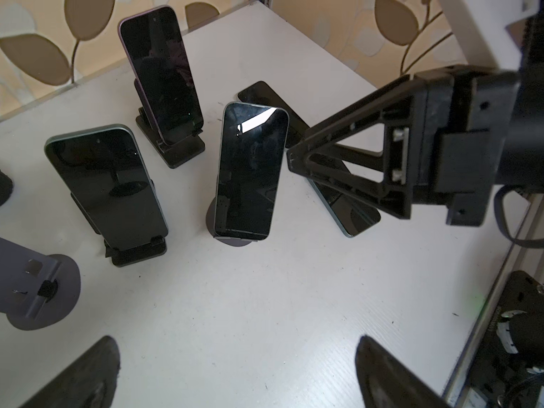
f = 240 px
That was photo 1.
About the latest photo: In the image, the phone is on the left.
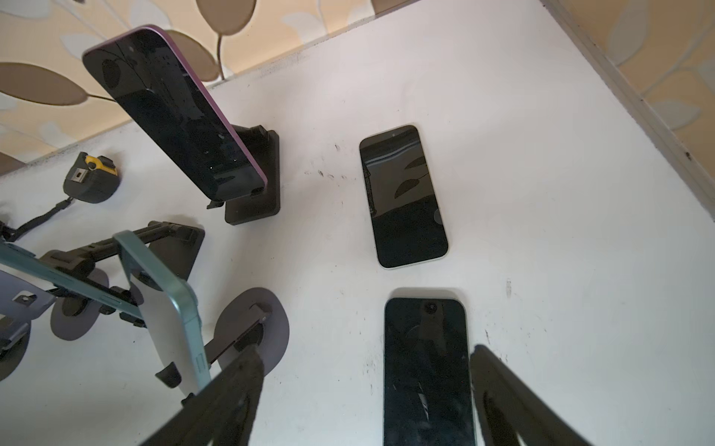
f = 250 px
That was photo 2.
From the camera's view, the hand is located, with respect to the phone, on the right.
